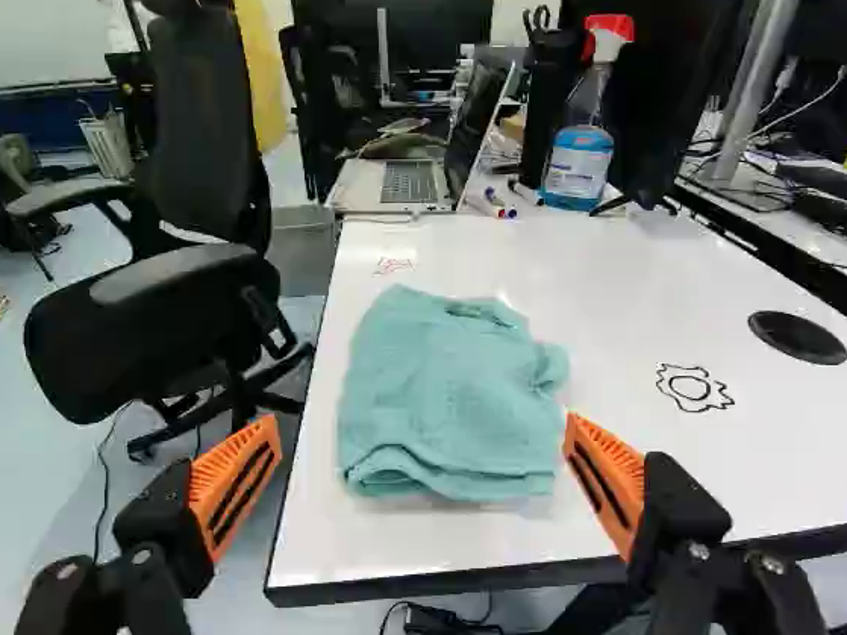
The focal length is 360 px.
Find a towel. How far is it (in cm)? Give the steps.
Pixel: (455, 399)
Opposite edges: (341, 384), (559, 412)
Size in the image = √((559 - 341)² + (412 - 384)²) = 220 px
Actual size ≈ 16.9 cm
Depth = focal length · actual size / size in the image = 360 · 16.9 / 220 = 27.7 cm
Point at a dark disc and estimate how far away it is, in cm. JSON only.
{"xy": [796, 337], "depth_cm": 37.2}
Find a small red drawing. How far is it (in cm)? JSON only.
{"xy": [394, 264], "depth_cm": 47.8}
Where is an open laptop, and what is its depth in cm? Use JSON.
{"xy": [391, 185], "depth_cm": 69.6}
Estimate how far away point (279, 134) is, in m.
4.366
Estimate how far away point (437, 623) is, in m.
0.803
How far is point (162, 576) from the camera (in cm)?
9.8
